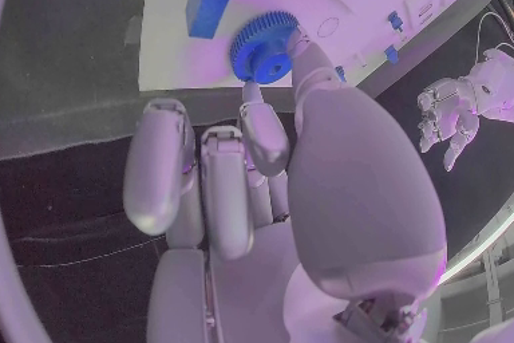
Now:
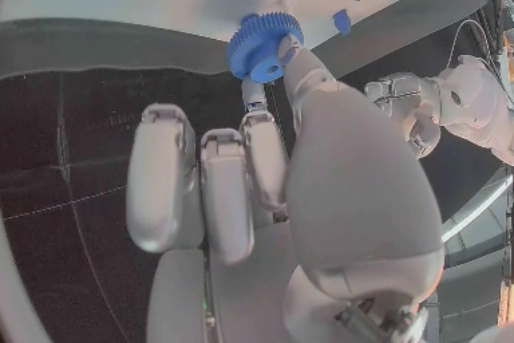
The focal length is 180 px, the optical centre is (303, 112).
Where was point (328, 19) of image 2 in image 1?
[381, 54]
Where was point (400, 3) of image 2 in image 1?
[430, 25]
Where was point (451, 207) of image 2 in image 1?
[503, 193]
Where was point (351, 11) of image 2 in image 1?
[396, 44]
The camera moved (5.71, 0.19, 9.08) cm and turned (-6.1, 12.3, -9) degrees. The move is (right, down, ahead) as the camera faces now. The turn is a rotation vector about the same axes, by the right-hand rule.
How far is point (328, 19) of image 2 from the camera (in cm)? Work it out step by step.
Same point in image 1: (381, 54)
Lens distortion: too large to triangulate
Estimated depth ≈ 23.6 cm
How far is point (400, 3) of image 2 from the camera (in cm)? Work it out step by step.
Same point in image 1: (430, 25)
Lens distortion: too large to triangulate
Estimated depth ≈ 25.2 cm
